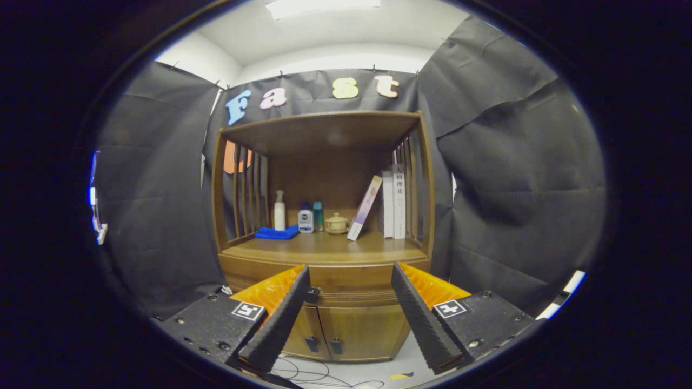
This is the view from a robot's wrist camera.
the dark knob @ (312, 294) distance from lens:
315 mm
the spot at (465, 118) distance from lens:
691 mm
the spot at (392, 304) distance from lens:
332 mm
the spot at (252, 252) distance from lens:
391 mm
